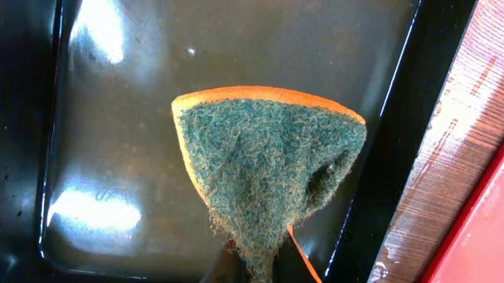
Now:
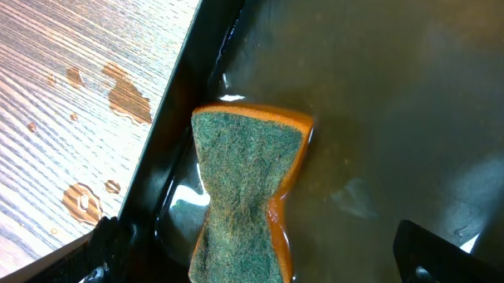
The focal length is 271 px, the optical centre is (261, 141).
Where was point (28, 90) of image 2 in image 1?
out of view
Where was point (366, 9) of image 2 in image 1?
out of view
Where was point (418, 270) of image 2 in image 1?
on the gripper
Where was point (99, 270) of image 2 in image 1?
on the gripper
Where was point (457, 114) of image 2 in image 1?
[291, 70]
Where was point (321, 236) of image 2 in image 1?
hidden
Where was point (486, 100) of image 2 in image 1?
[308, 53]
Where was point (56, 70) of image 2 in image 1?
out of view
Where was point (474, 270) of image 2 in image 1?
on the gripper
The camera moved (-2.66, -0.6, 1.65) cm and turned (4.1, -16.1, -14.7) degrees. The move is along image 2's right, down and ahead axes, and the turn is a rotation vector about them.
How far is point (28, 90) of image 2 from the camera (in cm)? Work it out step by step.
Match in image 1: out of view, so can't triangulate
Estimated depth ≈ 16.5 cm
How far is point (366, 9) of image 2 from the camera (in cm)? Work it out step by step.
Match in image 1: out of view, so can't triangulate
Estimated depth ≈ 12.5 cm
